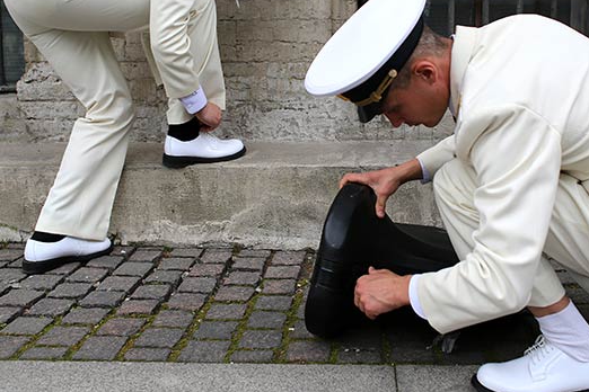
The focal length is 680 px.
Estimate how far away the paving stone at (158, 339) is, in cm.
250.0
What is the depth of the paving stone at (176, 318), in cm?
266.6
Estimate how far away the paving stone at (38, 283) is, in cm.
307.4
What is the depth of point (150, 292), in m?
2.947
